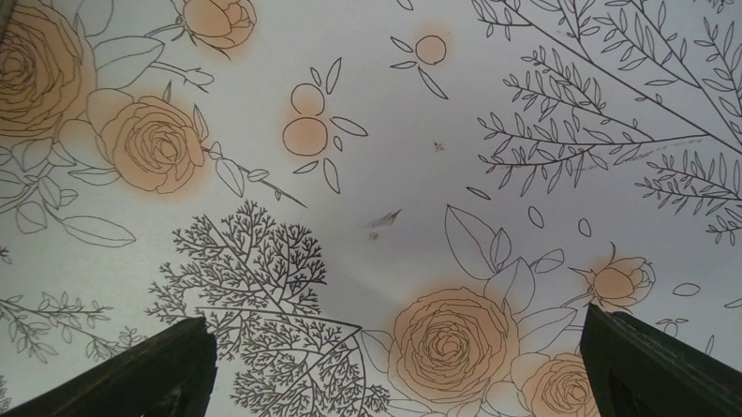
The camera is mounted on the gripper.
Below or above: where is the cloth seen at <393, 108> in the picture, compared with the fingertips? above
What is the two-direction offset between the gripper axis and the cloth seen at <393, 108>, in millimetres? 4 millimetres left, then 45 millimetres up
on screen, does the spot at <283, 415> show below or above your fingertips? below
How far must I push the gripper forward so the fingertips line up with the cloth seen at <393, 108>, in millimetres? 41 millimetres
